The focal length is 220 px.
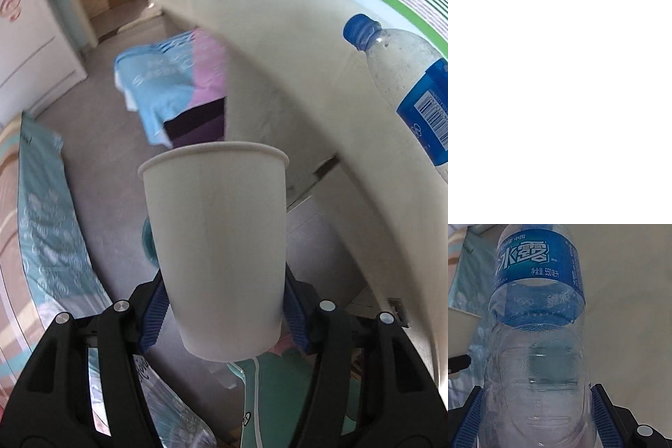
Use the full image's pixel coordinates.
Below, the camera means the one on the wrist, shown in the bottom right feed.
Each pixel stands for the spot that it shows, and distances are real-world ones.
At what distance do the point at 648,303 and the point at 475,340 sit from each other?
0.896m

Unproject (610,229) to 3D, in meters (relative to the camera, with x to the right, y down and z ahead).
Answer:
(0.075, -0.149, 0.273)

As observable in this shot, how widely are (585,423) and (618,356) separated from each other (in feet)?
0.402

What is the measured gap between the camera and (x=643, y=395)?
190 mm

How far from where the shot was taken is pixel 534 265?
4.69 inches

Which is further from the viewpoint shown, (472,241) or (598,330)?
(472,241)

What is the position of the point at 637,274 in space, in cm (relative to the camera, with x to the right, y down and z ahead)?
(9.2, -7.1, 23.4)

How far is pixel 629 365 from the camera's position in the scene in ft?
0.672

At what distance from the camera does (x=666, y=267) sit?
22.3 centimetres

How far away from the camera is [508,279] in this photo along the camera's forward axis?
0.392 feet

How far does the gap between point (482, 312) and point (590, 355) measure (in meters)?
0.954

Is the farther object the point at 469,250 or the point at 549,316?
the point at 469,250

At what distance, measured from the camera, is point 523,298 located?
114 millimetres

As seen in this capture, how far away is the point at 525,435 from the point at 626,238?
0.867 feet

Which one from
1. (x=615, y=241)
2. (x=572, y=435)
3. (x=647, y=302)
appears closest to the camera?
(x=572, y=435)

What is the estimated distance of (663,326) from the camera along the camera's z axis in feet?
0.668

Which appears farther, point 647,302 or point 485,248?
point 485,248

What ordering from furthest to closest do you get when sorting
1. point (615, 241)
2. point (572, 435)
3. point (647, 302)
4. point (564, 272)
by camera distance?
point (615, 241)
point (647, 302)
point (564, 272)
point (572, 435)

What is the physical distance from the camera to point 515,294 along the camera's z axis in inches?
4.56

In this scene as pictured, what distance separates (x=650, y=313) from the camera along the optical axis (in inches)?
8.41

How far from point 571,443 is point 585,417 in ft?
0.048

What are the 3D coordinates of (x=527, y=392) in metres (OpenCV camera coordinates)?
(-0.015, 0.026, 0.098)

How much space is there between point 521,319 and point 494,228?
2.024m
